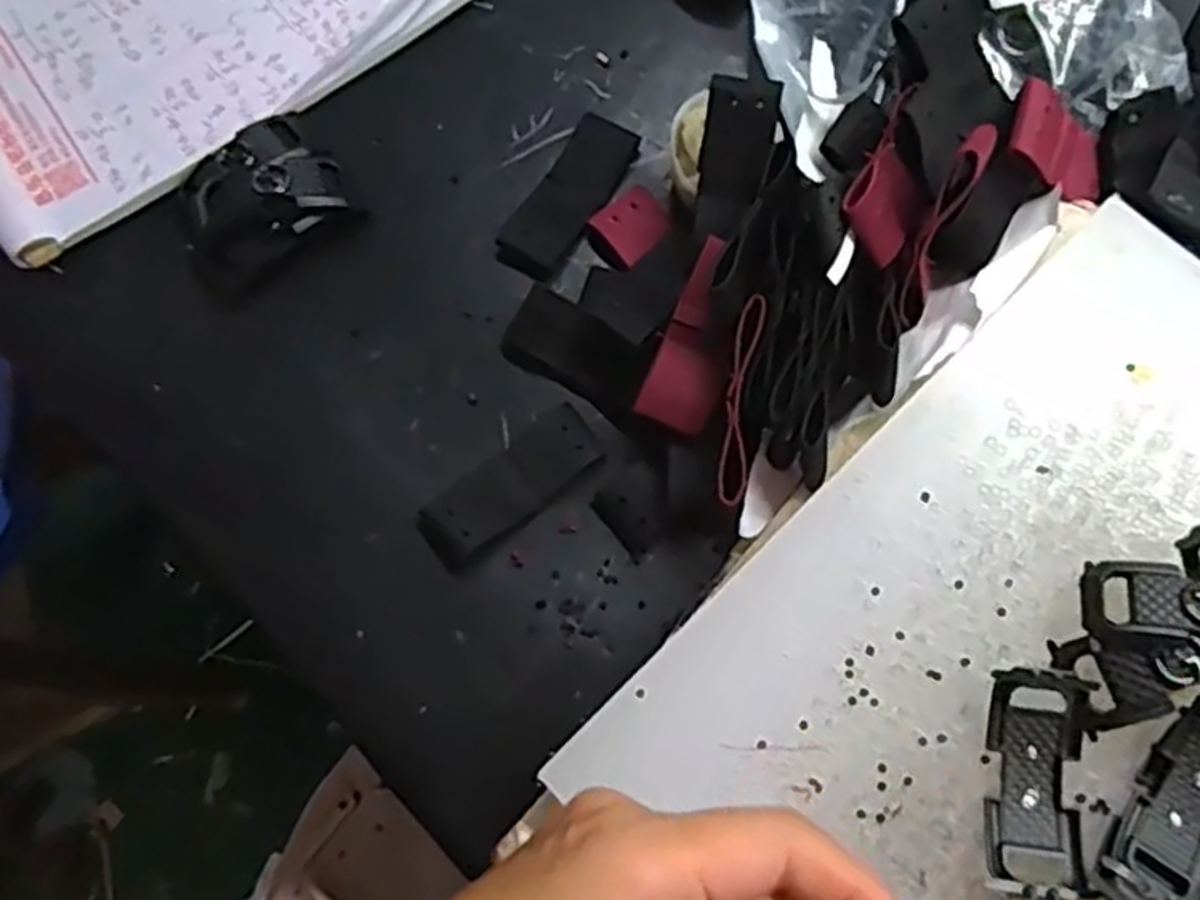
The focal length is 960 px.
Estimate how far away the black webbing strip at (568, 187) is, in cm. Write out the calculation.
Edges: (619, 125), (516, 269)
Actual size ≈ 6.9 cm
Size in the image = √((619 - 516)² + (269 - 125)²) = 177 px
Depth = focal length × actual size / size in the image = 960 × 6.9 / 177 = 37.4 cm
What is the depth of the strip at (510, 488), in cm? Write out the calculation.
Edges: (432, 548), (588, 425)
Actual size ≈ 7.1 cm
Size in the image = √((588 - 432)² + (548 - 425)²) = 199 px
Depth = focal length × actual size / size in the image = 960 × 7.1 / 199 = 34.3 cm
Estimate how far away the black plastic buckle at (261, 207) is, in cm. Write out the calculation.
Edges: (195, 264), (336, 162)
Actual size ≈ 6.7 cm
Size in the image = √((336 - 195)² + (264 - 162)²) = 174 px
Depth = focal length × actual size / size in the image = 960 × 6.7 / 174 = 37.0 cm
